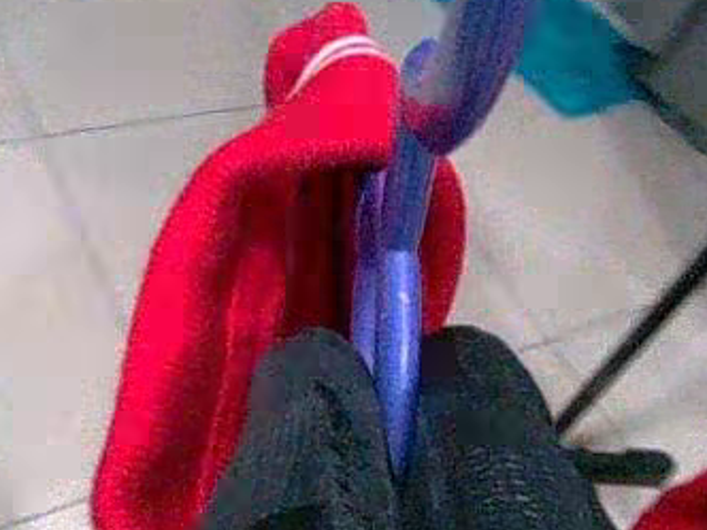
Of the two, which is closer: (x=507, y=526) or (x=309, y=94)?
(x=507, y=526)

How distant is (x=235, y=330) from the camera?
0.384ft

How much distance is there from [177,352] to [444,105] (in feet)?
0.200

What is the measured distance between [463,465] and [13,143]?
1.191 meters

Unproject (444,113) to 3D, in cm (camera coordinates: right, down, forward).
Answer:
(0.7, -1.2, 6.7)

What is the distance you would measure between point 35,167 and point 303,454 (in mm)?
1153

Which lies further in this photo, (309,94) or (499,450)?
(309,94)

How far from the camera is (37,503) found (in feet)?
2.766

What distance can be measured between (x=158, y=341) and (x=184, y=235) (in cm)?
1.5

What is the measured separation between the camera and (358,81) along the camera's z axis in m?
0.122

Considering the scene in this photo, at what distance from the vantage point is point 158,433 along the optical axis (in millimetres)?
115

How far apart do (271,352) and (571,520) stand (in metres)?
0.032

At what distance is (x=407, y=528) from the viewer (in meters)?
0.068

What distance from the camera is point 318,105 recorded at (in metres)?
0.117

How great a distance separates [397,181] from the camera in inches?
3.23

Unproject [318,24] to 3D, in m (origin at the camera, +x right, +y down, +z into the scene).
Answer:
(-0.007, -0.044, 0.156)

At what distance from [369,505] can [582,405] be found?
2.838ft

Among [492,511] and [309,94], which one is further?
[309,94]

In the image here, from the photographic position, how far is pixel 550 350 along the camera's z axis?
1133 mm

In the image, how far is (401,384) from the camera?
8.0 cm

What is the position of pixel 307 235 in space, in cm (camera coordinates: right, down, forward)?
(-0.6, -0.4, 11.7)
